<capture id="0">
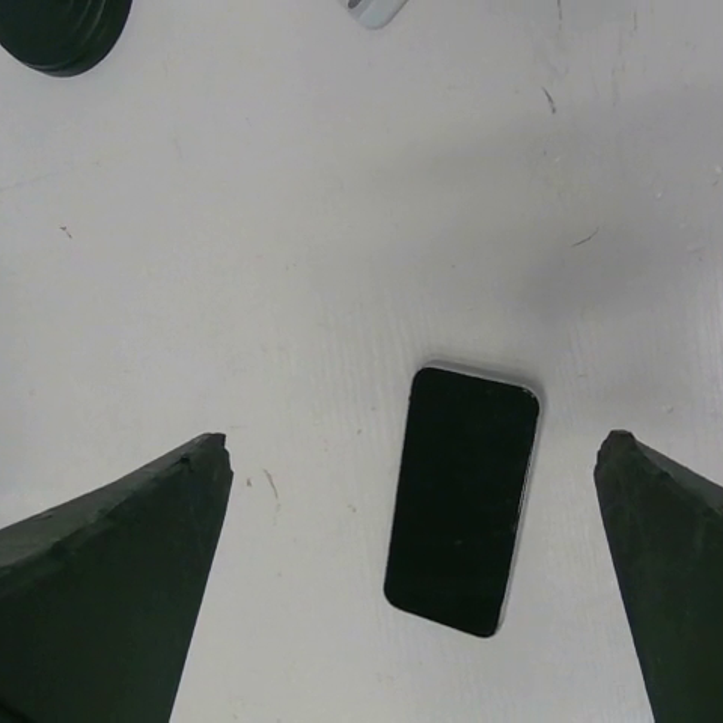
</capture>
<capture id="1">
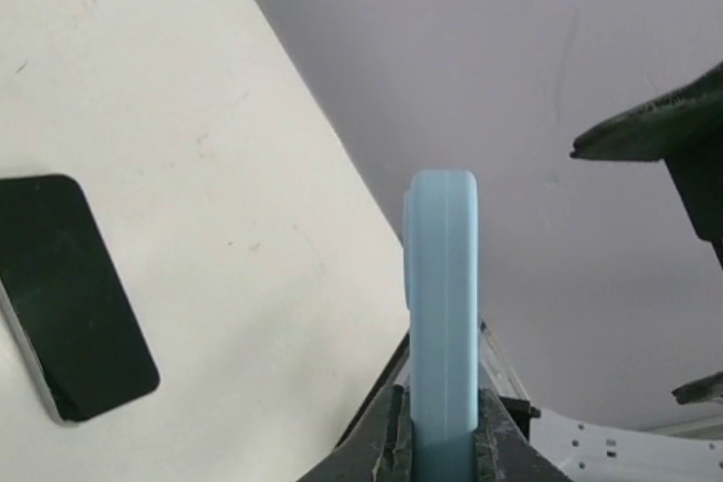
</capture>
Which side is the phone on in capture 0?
right
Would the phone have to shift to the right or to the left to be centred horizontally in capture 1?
right
